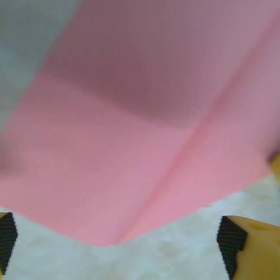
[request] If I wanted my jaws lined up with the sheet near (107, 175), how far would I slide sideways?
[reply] 0.6 cm left.
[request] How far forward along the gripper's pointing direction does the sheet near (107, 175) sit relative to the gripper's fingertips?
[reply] 4.3 cm along the approach axis.
